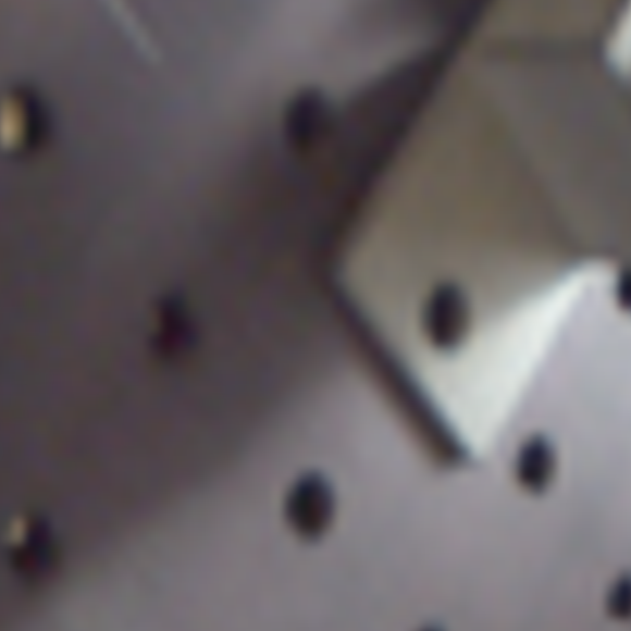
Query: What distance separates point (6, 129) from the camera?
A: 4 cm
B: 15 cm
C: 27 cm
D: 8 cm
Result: B: 15 cm
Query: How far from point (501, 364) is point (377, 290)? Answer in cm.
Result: 2 cm
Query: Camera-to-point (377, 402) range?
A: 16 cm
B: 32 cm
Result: A: 16 cm
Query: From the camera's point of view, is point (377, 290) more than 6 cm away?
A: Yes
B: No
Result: A: Yes
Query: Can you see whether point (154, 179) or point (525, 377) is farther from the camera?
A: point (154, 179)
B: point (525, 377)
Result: B: point (525, 377)
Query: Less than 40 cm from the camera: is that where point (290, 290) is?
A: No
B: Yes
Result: B: Yes
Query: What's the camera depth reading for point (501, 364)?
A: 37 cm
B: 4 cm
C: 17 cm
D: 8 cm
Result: C: 17 cm
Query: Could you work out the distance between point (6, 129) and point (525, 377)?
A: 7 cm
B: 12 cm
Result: A: 7 cm
